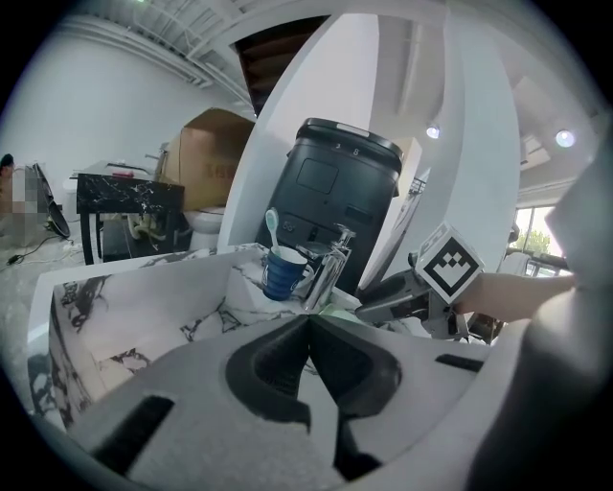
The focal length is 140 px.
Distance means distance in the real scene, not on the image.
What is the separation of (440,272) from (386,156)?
560 mm

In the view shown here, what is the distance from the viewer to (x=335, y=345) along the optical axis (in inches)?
2.94

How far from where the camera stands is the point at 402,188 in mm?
1392

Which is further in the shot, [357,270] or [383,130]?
[383,130]

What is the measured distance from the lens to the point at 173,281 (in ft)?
0.64

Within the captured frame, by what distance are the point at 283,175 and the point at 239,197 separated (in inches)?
10.28

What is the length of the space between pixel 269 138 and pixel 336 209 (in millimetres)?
545

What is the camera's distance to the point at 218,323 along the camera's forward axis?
291 mm

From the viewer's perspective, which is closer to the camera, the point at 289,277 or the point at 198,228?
the point at 289,277

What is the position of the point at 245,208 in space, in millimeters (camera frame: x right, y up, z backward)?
(-340, 198, -760)

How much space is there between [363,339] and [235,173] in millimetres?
1085

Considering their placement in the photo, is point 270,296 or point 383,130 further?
point 383,130

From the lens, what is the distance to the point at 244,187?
69.6 cm

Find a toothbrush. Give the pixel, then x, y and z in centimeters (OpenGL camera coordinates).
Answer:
(273, 221), at (-4.6, 3.2, -19.5)

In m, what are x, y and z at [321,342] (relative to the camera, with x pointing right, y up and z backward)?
(0.010, -0.068, -0.087)

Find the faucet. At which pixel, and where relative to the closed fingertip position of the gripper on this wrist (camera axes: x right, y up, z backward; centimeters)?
(326,274), offset (2.8, -0.4, -15.1)

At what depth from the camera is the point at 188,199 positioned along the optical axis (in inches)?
25.88

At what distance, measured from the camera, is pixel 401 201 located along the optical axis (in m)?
1.45

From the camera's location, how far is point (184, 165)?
57.6 centimetres
